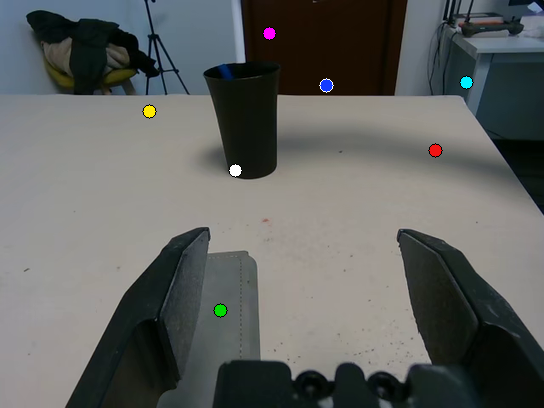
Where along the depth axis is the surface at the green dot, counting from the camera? 0.202m from the camera.
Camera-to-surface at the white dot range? Approximately 0.385m.
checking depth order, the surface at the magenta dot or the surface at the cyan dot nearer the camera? It looks like the surface at the cyan dot is nearer.
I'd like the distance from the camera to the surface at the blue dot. I'd say 2.077m.
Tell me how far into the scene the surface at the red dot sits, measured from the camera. Estimated at 0.416m.
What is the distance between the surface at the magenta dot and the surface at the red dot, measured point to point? ~1.836m
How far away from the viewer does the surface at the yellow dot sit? Approximately 0.635m.
